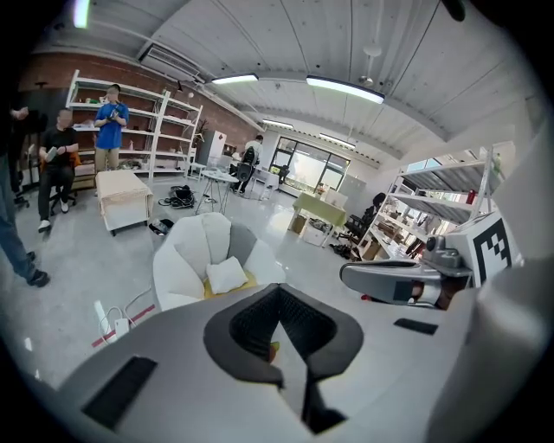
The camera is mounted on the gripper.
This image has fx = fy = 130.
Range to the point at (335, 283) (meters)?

1.475 meters.

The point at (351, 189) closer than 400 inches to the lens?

Yes

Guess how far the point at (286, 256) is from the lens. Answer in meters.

The point at (286, 256) sits about 1.683 meters away.

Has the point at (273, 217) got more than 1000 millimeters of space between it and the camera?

Yes

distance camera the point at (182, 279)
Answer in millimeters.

498 millimeters, roughly.

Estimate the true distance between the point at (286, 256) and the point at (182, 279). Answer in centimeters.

About 132.5 centimeters, straight-line.

